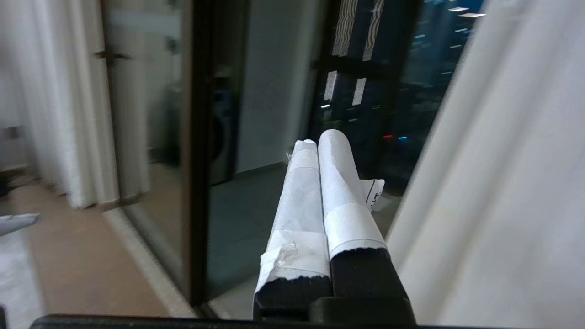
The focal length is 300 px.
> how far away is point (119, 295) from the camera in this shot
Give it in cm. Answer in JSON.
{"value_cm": 144.0}
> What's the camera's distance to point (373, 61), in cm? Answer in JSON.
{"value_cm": 228.5}
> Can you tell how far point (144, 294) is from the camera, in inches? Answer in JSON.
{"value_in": 57.3}
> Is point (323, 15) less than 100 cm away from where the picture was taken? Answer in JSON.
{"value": false}
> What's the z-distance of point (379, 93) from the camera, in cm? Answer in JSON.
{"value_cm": 230.8}
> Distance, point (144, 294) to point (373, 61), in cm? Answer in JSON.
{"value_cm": 217.0}
